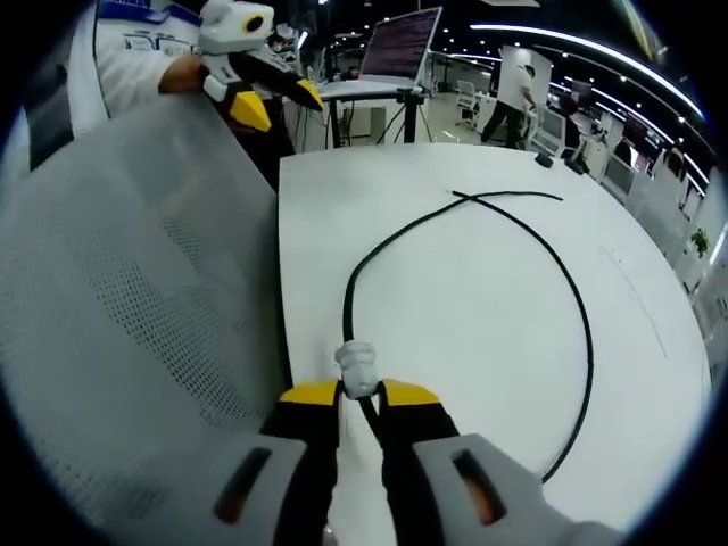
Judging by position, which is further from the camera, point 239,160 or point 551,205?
point 551,205

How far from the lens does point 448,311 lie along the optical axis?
0.722ft

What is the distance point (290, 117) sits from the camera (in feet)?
4.68

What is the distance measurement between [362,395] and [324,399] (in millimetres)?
30

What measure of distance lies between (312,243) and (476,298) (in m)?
0.20

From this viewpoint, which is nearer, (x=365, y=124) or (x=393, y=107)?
(x=393, y=107)

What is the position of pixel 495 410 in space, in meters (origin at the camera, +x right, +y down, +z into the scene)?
(0.109, 0.112, 0.153)

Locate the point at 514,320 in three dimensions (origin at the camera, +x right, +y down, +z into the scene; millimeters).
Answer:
(156, 47, 210)

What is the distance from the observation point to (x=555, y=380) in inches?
6.32

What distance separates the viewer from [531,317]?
21.0cm

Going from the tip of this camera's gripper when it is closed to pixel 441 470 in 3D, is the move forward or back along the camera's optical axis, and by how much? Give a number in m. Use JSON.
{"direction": "back", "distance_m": 0.083}

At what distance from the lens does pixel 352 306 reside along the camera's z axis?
222 mm

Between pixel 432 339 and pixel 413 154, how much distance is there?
44.4cm

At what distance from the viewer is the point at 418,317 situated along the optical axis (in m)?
0.22

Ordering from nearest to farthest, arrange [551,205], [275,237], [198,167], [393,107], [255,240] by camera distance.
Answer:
[198,167]
[255,240]
[275,237]
[551,205]
[393,107]

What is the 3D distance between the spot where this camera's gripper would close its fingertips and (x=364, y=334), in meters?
0.08

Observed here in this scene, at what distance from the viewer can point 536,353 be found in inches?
7.20

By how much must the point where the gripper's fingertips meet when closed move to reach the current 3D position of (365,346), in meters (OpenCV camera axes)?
(-0.003, -0.022, 0.003)

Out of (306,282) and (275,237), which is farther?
(275,237)

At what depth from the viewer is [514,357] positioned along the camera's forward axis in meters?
0.18

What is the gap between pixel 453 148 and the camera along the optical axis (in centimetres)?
53.9

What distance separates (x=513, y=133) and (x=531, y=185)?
10.475ft

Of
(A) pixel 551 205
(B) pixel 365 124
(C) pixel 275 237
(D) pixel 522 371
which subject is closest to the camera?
(D) pixel 522 371

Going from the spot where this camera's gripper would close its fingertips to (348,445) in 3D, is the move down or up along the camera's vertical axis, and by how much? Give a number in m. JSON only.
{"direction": "down", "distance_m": 0.063}

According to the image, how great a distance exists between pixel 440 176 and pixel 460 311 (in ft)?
0.98

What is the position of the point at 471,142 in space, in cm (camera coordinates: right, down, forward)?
(157.3, -193.3, 286.8)
